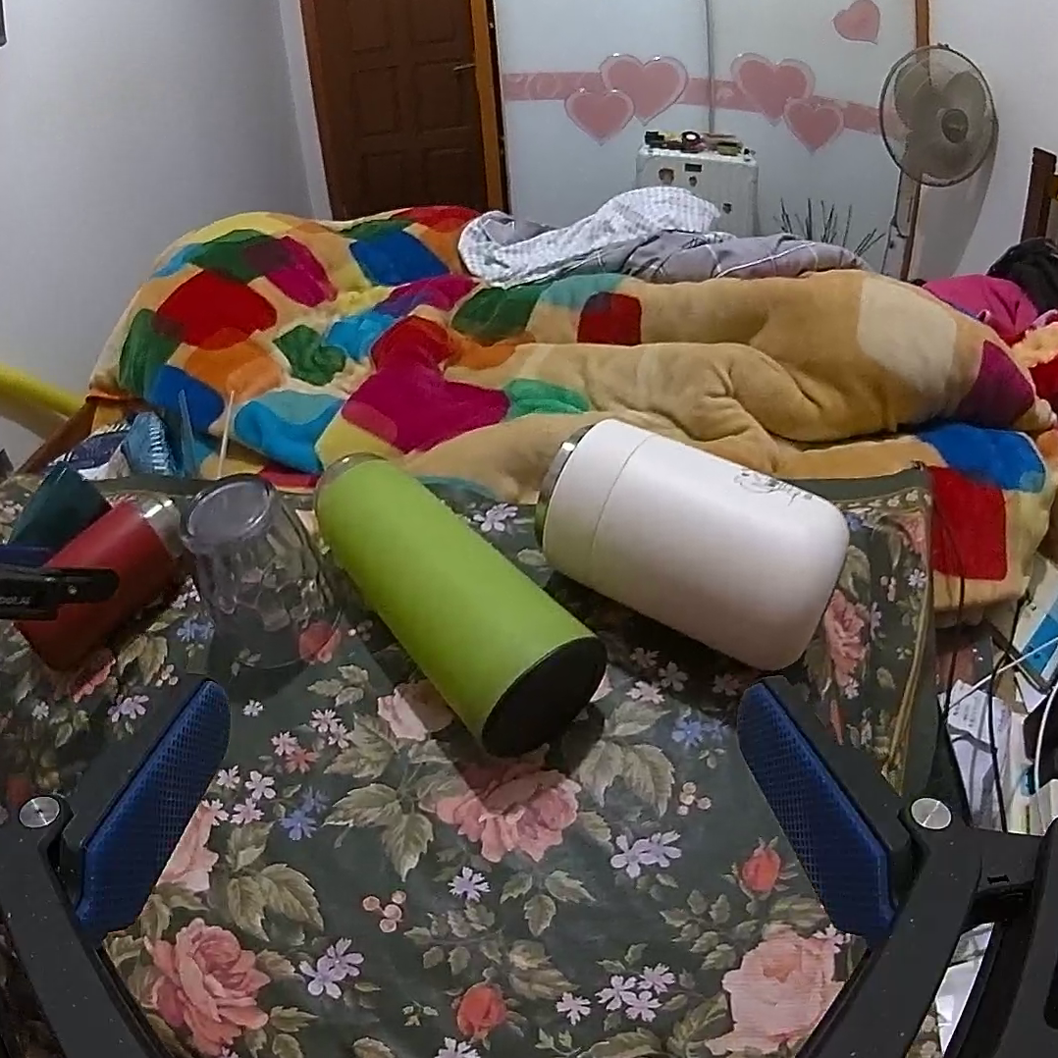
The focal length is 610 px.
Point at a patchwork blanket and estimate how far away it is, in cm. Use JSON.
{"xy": [302, 336], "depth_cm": 79.1}
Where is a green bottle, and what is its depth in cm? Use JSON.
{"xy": [504, 655], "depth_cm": 22.4}
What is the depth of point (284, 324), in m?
0.78
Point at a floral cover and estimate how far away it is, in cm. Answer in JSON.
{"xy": [390, 929], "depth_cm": 20.0}
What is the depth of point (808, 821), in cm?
8.0
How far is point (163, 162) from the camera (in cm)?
157.8
